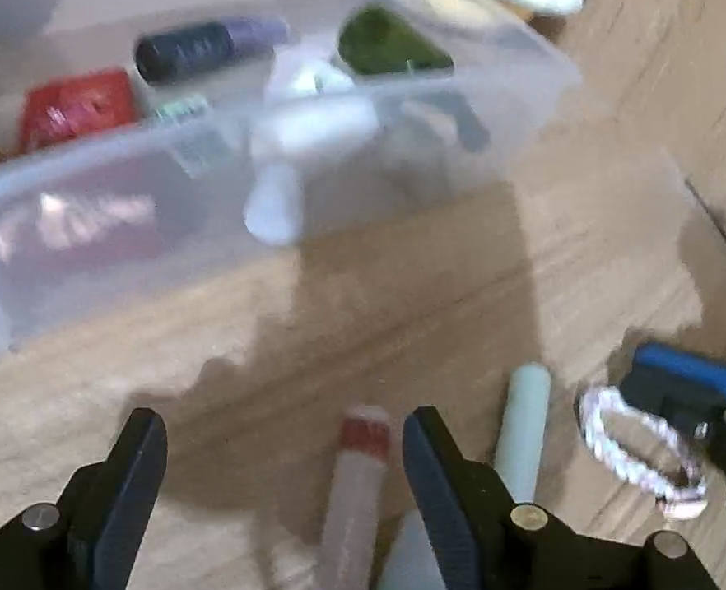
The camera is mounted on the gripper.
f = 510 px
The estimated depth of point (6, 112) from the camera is 191 mm.
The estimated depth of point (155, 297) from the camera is 165 mm.
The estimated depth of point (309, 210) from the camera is 174 mm.
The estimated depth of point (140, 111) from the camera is 210 mm.
